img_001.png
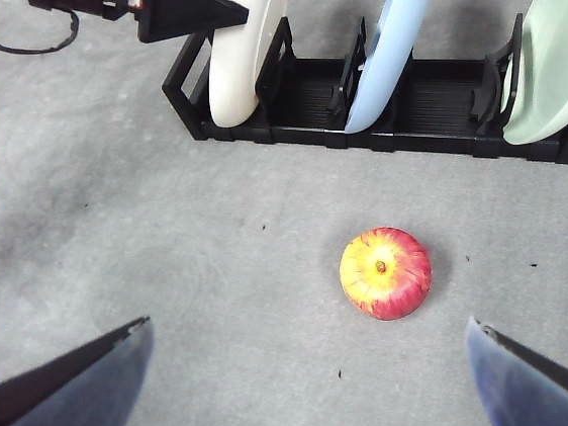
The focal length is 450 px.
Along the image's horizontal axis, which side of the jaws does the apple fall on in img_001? right
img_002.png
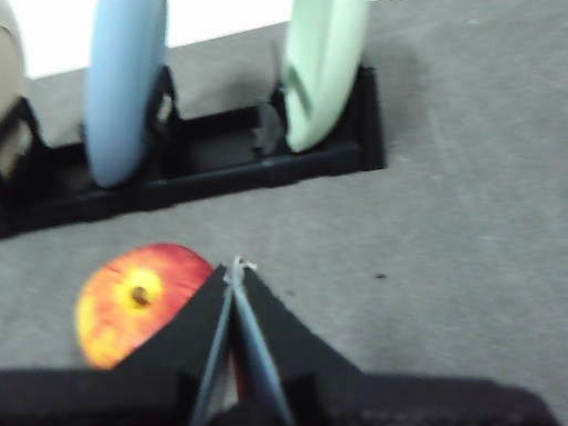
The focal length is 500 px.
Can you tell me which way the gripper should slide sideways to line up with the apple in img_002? left
